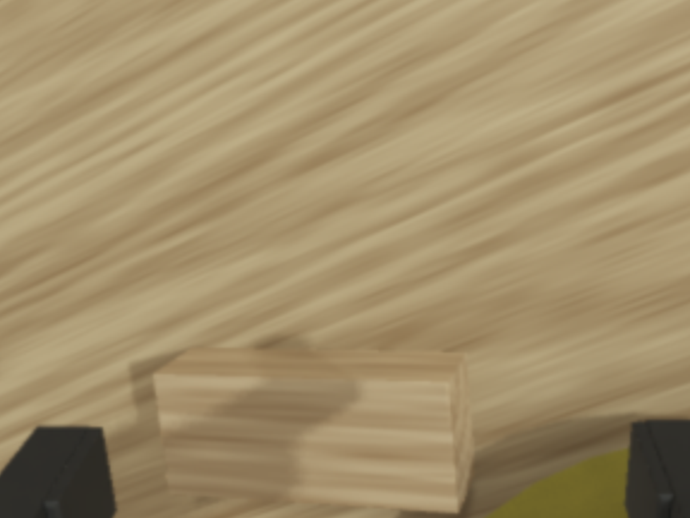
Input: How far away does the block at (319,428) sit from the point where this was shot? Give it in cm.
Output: About 23.5 centimeters.
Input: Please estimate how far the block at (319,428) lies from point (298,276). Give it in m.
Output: Roughly 0.044 meters.
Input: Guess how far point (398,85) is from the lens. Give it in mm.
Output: Looks like 227 millimeters.
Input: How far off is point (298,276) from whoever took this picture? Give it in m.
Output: About 0.252 meters from the camera.
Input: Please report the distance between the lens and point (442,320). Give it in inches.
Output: I'd say 9.4 inches.
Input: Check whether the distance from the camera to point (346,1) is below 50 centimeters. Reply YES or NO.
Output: YES
